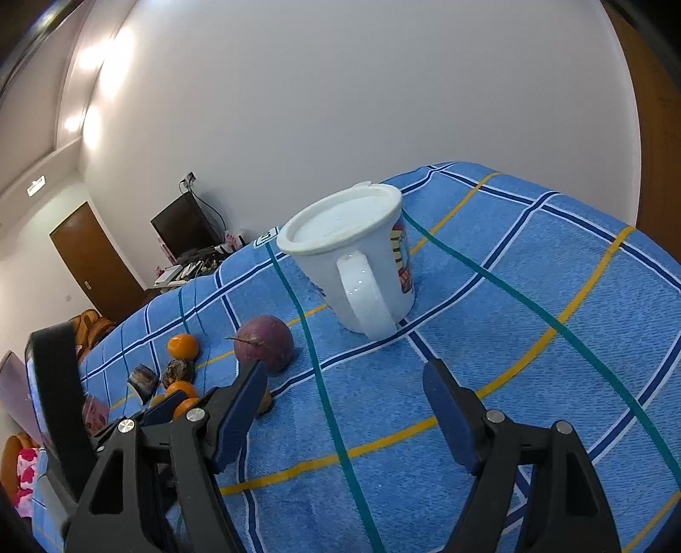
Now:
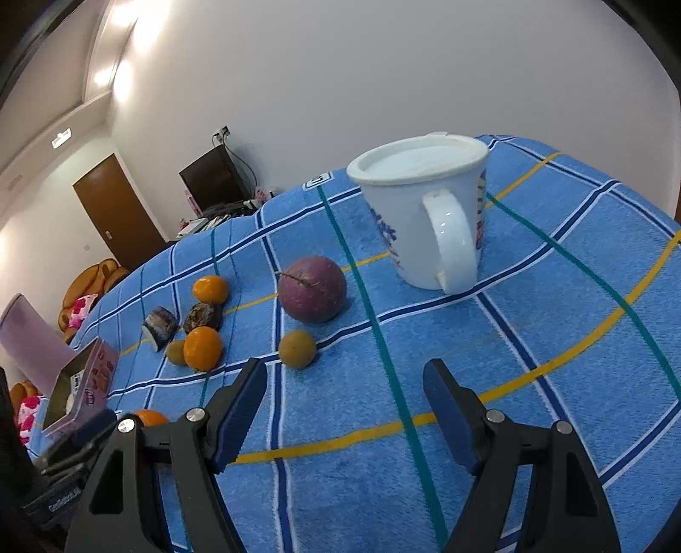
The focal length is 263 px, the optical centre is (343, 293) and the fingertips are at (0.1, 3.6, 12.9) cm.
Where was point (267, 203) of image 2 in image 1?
[224, 263]
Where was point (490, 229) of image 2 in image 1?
[425, 265]
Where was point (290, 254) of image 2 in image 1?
[248, 310]
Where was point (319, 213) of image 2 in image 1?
[268, 270]
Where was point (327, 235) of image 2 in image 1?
[277, 290]
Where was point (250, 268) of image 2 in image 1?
[215, 325]
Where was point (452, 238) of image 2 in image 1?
[363, 296]
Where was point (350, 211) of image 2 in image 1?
[296, 265]
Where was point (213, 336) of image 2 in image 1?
[189, 388]
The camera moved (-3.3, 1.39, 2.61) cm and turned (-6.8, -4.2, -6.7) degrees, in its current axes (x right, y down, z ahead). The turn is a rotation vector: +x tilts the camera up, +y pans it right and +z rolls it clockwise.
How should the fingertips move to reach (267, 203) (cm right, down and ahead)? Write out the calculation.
Same point in image 1: (224, 263)
Lens distortion: too large to triangulate
Depth by eye ≈ 29.8 cm
Right of the camera ≈ -9.2 cm
Down from the camera ≈ -11.0 cm
From the fingertips = (right, down, depth) − fingertips = (-9.2, -11.0, 29.8) − (0.1, 3.6, 12.9) = (-9.3, -14.6, 16.9) cm
Would the fingertips close on that exact spot? no
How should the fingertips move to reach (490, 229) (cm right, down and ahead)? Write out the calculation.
Same point in image 1: (425, 265)
Lens distortion: too large to triangulate
Depth by eye ≈ 20.1 cm
Right of the camera ≈ 13.1 cm
Down from the camera ≈ -5.6 cm
From the fingertips = (right, down, depth) − fingertips = (13.1, -5.6, 20.1) − (0.1, 3.6, 12.9) = (13.0, -9.2, 7.2) cm
Would the fingertips close on that exact spot? no
